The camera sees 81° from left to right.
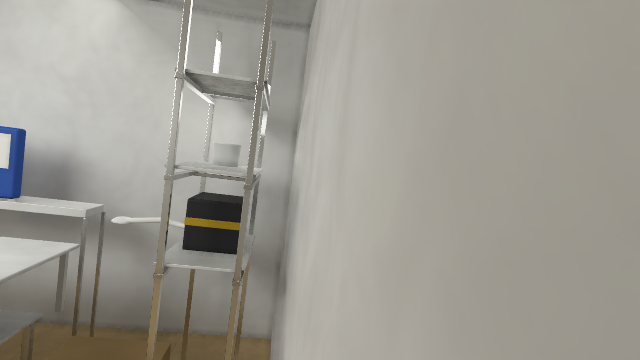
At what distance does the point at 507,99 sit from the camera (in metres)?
0.206

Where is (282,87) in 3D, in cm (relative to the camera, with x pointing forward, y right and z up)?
(284.9, -28.6, 70.6)

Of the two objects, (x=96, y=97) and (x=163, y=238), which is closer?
(x=163, y=238)

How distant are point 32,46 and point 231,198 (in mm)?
1921

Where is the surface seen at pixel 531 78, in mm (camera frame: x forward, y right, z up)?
(188, 107, 51)

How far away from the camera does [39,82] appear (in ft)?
8.724

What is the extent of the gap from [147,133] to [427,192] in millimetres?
2839

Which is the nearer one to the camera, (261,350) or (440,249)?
(440,249)

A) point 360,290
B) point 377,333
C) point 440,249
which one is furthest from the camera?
point 360,290

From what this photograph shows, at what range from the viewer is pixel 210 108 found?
2.429m

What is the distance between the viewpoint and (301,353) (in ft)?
3.166

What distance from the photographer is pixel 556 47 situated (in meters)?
0.173

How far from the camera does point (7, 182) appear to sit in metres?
2.182

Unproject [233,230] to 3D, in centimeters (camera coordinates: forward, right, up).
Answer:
(196.8, -45.6, -26.6)

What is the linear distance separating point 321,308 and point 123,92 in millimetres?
2610

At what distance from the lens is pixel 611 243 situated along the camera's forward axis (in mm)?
133

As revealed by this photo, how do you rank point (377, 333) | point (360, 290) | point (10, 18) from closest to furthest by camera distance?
point (377, 333) → point (360, 290) → point (10, 18)

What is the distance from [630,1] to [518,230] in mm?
103

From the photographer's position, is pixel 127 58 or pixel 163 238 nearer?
pixel 163 238

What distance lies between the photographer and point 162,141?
2.779 meters

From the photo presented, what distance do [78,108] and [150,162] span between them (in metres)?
0.625

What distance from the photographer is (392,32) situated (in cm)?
46.3

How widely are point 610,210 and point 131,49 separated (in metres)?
3.120
